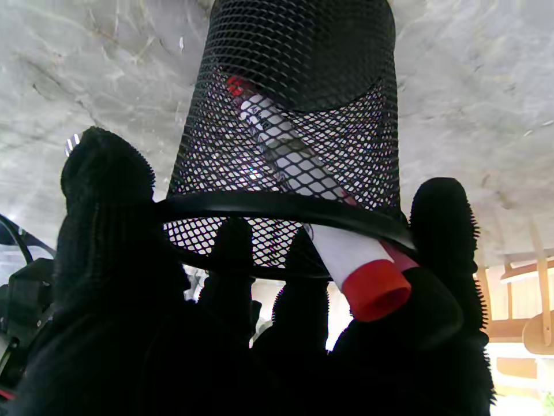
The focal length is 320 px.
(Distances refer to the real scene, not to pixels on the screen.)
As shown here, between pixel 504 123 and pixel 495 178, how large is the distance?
0.070m

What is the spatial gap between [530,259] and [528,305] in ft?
0.205

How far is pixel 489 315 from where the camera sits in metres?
0.451

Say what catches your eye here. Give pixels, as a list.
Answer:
- white marker (304,174)
- cup (294,105)

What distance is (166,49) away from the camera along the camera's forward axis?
15.6 centimetres

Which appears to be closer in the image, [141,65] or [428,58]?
[428,58]

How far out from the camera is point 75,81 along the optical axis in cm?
18.6

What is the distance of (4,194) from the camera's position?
38.8 cm

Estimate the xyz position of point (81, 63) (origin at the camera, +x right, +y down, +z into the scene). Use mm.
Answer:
(-102, -76, 172)

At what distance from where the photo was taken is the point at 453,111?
16.9cm

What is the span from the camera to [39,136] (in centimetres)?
25.1

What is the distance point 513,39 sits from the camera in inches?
4.92

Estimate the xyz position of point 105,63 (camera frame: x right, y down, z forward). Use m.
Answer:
(-0.089, -0.075, 0.170)

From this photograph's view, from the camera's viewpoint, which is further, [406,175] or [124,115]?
[406,175]

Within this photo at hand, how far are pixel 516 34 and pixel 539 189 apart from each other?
164 millimetres

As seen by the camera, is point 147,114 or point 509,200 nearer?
point 147,114

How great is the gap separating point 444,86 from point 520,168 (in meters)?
0.110

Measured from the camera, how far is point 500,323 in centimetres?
42.5
